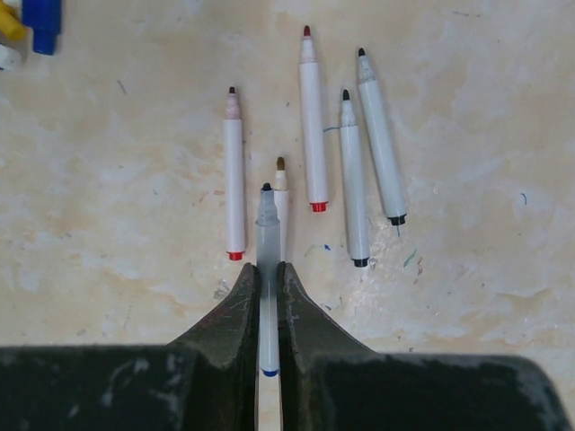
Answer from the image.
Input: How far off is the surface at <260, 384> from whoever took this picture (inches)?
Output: Looks like 8.8 inches.
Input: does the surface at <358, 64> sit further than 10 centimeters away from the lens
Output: Yes
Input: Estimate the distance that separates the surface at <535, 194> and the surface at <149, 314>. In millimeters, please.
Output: That's roughly 215 millimeters.
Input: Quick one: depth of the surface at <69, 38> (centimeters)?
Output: 18.9 centimeters from the camera.
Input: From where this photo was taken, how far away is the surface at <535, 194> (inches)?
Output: 7.8 inches, roughly.
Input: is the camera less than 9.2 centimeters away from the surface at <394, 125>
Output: No
